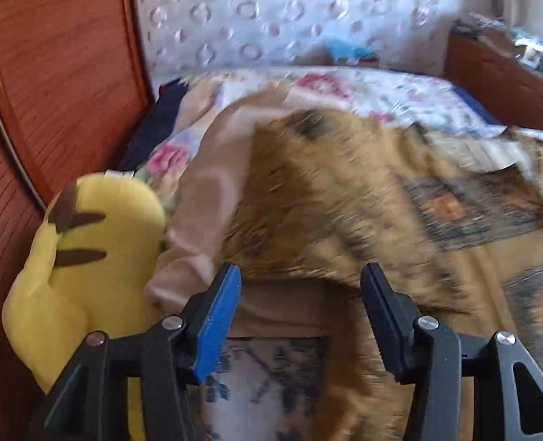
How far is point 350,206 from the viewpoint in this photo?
16.1 centimetres

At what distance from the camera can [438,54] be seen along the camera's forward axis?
155.4 centimetres

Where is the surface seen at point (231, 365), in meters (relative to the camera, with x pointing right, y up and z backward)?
(-0.024, -0.083, -0.141)

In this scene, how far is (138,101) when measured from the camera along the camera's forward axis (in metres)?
0.922

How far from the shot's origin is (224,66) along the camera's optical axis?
170.5 cm

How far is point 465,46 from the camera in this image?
131.1 centimetres

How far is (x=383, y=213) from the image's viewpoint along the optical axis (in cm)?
16.9

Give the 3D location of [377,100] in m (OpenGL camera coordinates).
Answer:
(0.398, 0.454, -0.925)

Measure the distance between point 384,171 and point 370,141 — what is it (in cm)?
3.3

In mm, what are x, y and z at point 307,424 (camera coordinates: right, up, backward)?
(15, -108, -115)

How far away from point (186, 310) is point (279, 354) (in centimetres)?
8.1

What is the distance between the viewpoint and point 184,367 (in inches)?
2.53

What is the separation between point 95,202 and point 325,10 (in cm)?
183.3

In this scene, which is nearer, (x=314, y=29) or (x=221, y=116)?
(x=221, y=116)

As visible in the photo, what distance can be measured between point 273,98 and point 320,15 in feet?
5.688

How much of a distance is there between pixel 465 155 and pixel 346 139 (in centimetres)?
17.2

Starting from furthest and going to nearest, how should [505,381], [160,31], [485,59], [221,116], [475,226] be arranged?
[160,31] > [485,59] > [221,116] > [475,226] > [505,381]

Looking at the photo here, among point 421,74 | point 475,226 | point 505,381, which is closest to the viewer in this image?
point 505,381

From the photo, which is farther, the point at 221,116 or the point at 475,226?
the point at 221,116

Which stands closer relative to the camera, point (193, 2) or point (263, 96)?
point (263, 96)

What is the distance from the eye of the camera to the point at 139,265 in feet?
1.144

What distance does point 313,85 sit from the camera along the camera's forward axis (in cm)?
101.2

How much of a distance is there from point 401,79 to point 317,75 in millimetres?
427
